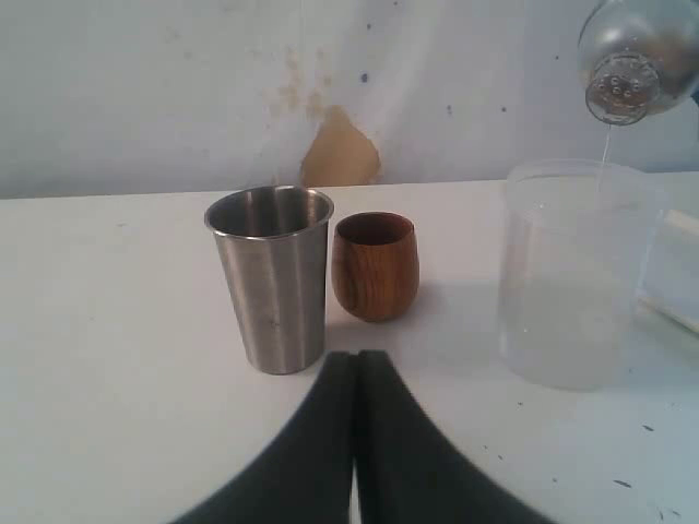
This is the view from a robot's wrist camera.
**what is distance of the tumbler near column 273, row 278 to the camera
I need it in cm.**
35.0 cm

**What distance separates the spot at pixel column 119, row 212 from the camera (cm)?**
68.6 cm

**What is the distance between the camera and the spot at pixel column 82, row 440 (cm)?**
35.7 cm

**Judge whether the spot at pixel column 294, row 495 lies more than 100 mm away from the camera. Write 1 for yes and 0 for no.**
0

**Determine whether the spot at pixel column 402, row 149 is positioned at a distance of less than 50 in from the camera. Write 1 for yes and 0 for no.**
1

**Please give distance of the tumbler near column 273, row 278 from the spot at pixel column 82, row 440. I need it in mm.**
165 mm

